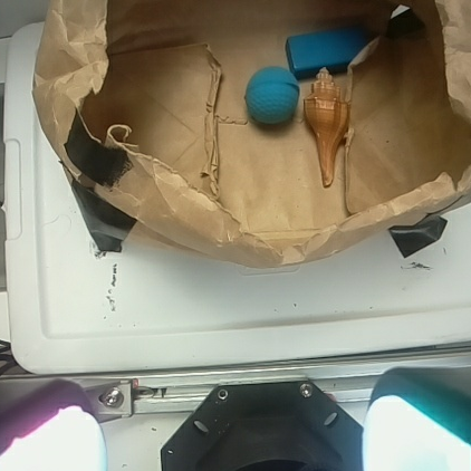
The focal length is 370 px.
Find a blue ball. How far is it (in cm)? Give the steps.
Pixel: (274, 93)
Endpoints: (271, 67), (271, 125)
Apparent span = 125 - 67 = 58 px
Real span ~ 4.0 cm
Depth = focal length * real span / apparent span = 370 * 4.0 / 58 = 25.5 cm
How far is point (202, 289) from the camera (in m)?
0.281
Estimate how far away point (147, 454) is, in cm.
28.4
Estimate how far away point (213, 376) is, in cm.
27.4
